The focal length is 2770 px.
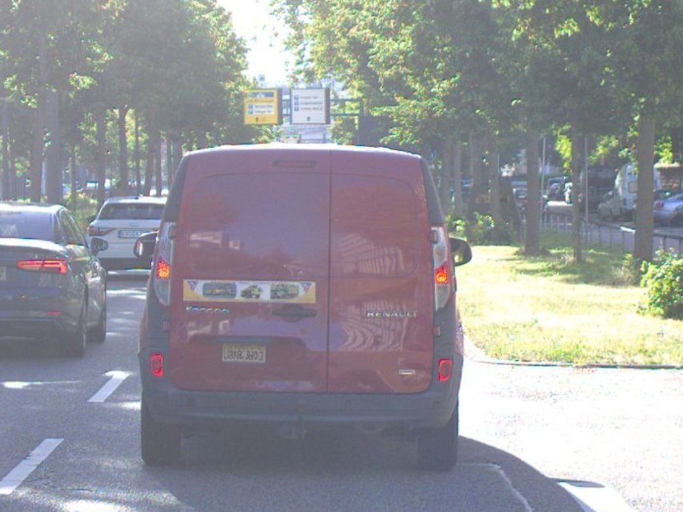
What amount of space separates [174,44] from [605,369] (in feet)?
185

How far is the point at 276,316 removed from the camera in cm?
1417

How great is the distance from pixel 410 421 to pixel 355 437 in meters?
0.87

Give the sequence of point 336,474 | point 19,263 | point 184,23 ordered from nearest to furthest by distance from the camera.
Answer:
1. point 336,474
2. point 19,263
3. point 184,23

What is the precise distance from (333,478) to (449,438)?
0.66m

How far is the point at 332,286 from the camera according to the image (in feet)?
46.5

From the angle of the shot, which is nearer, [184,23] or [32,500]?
[32,500]

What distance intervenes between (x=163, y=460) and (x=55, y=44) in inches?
1862

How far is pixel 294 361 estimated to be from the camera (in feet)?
46.8

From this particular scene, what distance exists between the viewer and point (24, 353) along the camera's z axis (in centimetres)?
2463

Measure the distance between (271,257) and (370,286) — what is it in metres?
0.53

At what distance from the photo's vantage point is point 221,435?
14.7m

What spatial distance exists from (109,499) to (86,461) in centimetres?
177

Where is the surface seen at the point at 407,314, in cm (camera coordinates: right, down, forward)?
(34, 30, 1419)

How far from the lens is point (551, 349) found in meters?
24.7

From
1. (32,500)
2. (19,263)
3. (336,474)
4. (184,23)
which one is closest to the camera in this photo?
(32,500)

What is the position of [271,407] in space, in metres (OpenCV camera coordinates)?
(-0.36, 0.77, 14.11)

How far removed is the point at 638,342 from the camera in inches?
1018

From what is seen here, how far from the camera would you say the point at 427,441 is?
14.7m

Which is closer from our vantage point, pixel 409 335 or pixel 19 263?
pixel 409 335

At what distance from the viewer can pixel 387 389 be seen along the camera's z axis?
1417 cm

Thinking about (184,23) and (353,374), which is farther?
(184,23)

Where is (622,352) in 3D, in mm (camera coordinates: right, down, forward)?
(2551, 866, 25147)
